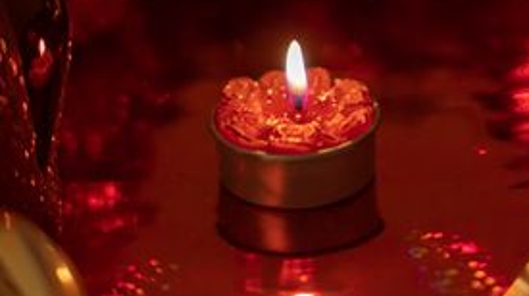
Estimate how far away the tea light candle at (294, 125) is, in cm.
73.1
